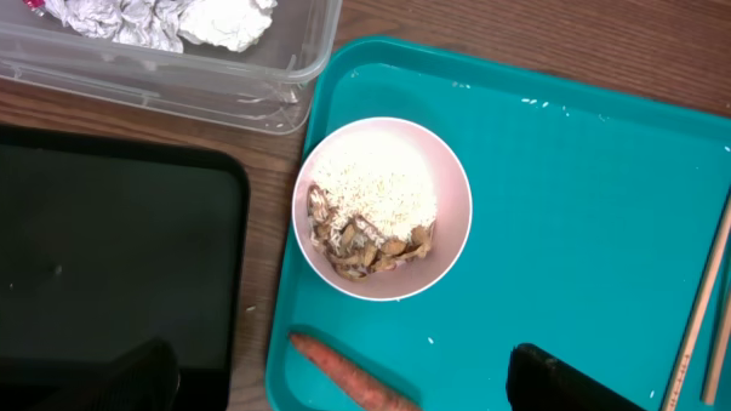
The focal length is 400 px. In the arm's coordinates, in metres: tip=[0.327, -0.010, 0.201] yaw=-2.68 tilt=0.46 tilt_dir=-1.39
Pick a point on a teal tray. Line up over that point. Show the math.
Teal tray: pixel (598, 164)
Where the gripper would land: (309, 268)
Offset right in the picture: about 0.243 m
Offset up in the picture: about 0.079 m
Picture right, in the arm's axes = (cos(yaw), sin(yaw)) = (cos(-2.68), sin(-2.68)) = (-0.895, -0.445)
Picture up, in the arm's axes = (-sin(yaw), cos(yaw)) = (0.445, -0.895)
Move = offset right * picture right + offset up * picture up = 0.243 * (-0.895, -0.445) + 0.079 * (0.445, -0.895) = (-0.182, -0.179) m
Target = tip + move = (0.327, -0.010) + (-0.182, -0.179) = (0.145, -0.189) m
Distance to move = sqrt((-0.182)^2 + (-0.179)^2) = 0.255 m
Lined up before the move (within 0.02 m)? 0.255 >= 0.02, so no
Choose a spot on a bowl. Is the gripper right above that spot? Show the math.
Bowl: pixel (398, 284)
Where the gripper would land: (309, 268)
Offset right in the picture: about 0.062 m
Offset up in the picture: about -0.013 m
Picture right, in the arm's axes = (cos(yaw), sin(yaw)) = (cos(-2.68), sin(-2.68)) = (-0.895, -0.445)
Picture up, in the arm's axes = (-sin(yaw), cos(yaw)) = (0.445, -0.895)
Move = offset right * picture right + offset up * picture up = 0.062 * (-0.895, -0.445) + (-0.013) * (0.445, -0.895) = (-0.061, -0.016) m
Target = tip + move = (0.327, -0.010) + (-0.061, -0.016) = (0.266, -0.026) m
Distance to move = sqrt((-0.061)^2 + (-0.016)^2) = 0.063 m
Lined up (within 0.02 m)? 0.063 >= 0.02, so no
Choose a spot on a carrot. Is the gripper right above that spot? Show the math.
Carrot: pixel (389, 407)
Where the gripper would land: (309, 268)
Offset right in the picture: about 0.060 m
Offset up in the picture: about -0.106 m
Picture right, in the arm's axes = (cos(yaw), sin(yaw)) = (cos(-2.68), sin(-2.68)) = (-0.895, -0.445)
Picture up, in the arm's axes = (-sin(yaw), cos(yaw)) = (0.445, -0.895)
Move = offset right * picture right + offset up * picture up = 0.060 * (-0.895, -0.445) + (-0.106) * (0.445, -0.895) = (-0.101, 0.068) m
Target = tip + move = (0.327, -0.010) + (-0.101, 0.068) = (0.226, 0.058) m
Distance to move = sqrt((-0.101)^2 + 0.068^2) = 0.122 m
Lined up (within 0.02 m)? 0.122 >= 0.02, so no
